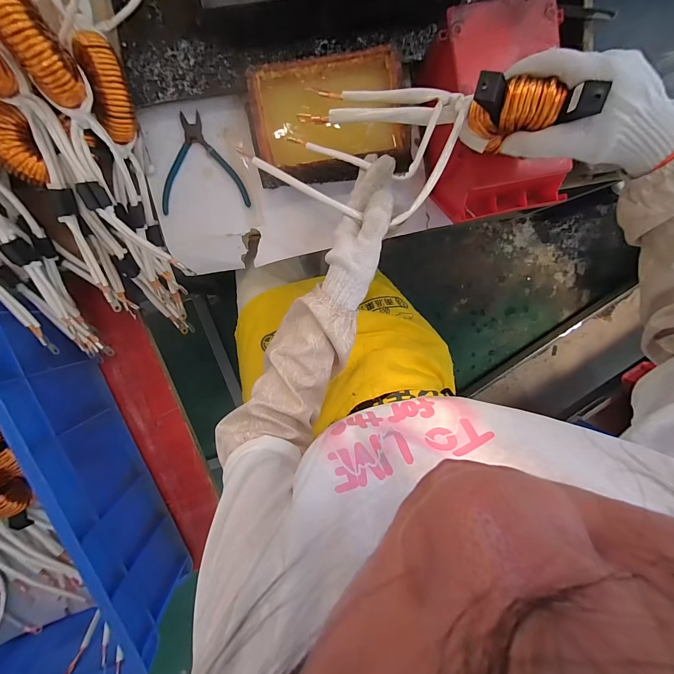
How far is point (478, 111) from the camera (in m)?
0.285
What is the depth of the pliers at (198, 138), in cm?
47.4
